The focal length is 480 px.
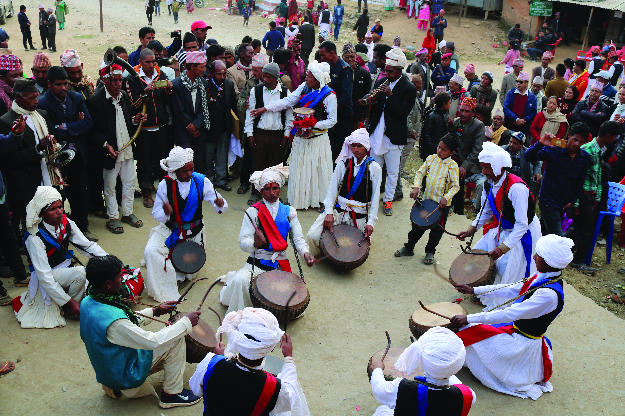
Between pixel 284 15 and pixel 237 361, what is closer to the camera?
pixel 237 361

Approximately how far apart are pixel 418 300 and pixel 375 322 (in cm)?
75

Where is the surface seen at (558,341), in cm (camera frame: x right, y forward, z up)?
(253, 493, -137)

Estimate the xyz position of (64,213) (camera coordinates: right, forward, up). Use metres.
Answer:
(-2.41, 4.65, -0.06)

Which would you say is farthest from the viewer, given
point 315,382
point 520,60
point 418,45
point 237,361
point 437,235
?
point 418,45

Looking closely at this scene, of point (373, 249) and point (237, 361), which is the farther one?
point (373, 249)

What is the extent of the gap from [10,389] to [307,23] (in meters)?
10.3

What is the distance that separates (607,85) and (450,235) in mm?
5720

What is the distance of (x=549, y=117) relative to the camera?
8.37 meters

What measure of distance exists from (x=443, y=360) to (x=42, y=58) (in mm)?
5811

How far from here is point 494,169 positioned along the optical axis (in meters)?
5.01

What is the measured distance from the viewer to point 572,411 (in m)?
4.01

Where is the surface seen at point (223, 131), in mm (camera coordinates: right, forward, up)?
(-1428, 7707, 1227)

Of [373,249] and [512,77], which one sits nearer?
[373,249]

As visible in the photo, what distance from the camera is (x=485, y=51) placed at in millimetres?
21531

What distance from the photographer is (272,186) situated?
494 cm

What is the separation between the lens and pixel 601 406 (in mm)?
4082

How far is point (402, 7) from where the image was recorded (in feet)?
84.4

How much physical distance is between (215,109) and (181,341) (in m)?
4.45

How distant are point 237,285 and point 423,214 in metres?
2.51

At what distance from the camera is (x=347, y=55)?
7.98 m

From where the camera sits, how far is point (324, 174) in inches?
295

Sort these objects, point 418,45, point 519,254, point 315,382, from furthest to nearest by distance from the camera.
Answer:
point 418,45, point 519,254, point 315,382
